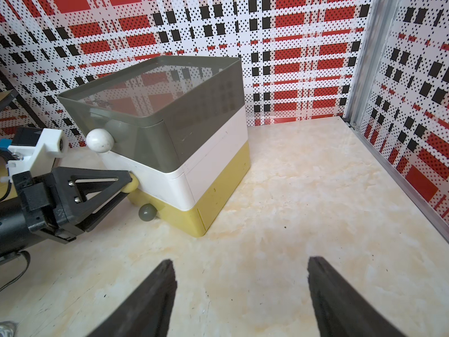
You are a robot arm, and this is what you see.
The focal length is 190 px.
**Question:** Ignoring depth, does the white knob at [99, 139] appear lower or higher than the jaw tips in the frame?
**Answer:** higher

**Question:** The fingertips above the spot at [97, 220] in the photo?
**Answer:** no

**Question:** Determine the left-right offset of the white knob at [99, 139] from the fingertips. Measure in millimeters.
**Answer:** left: 175

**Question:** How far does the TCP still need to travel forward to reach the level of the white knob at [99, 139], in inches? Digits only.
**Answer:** 6

